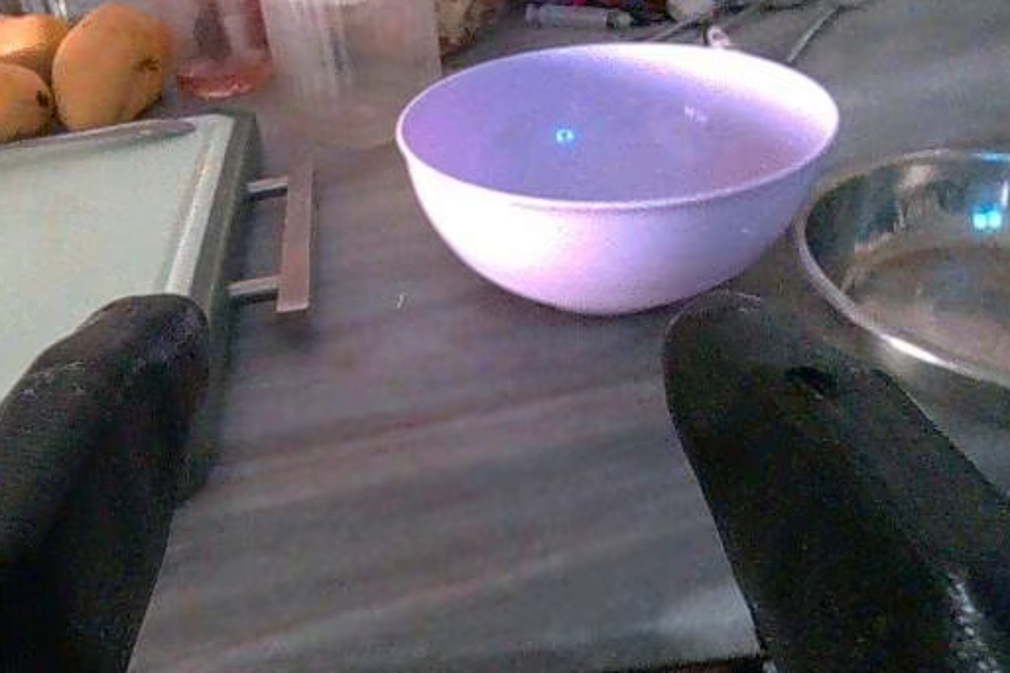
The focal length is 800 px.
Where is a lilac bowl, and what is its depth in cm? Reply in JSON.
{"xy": [615, 166], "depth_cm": 30.6}
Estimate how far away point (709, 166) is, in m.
0.289
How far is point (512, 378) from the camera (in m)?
0.252
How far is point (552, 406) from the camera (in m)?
0.240
